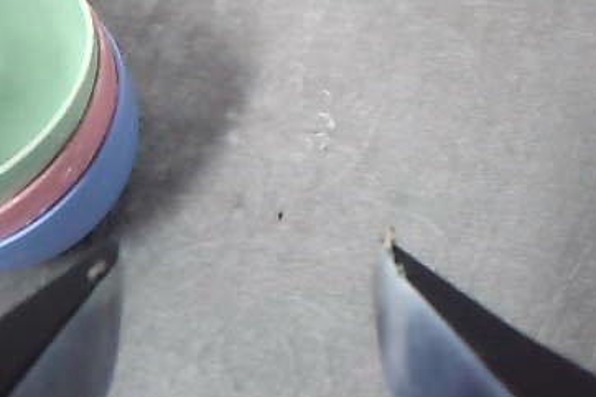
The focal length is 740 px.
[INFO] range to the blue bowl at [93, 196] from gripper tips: 8.6 inches.
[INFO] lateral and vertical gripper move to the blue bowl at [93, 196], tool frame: 2.8 inches to the left and 3.3 inches down.
